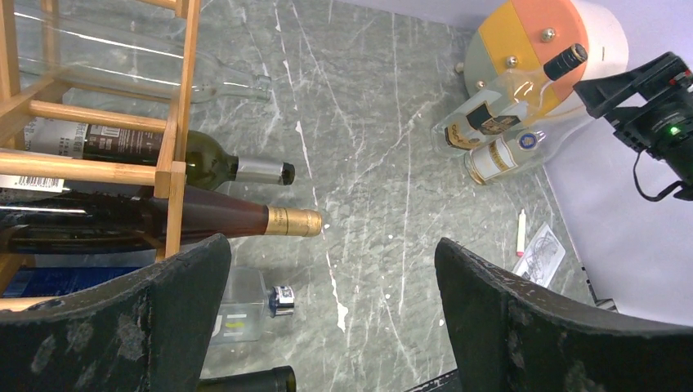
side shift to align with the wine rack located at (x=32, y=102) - Left by 24 cm.
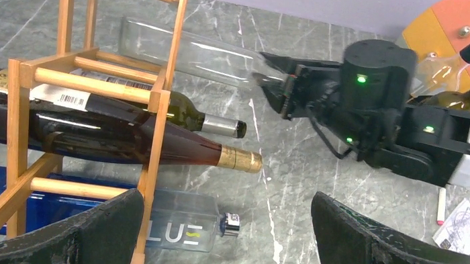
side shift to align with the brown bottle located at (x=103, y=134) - Left by 14 cm.
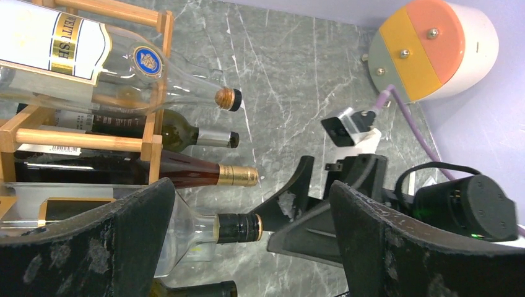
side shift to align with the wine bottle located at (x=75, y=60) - Left by 15 cm.
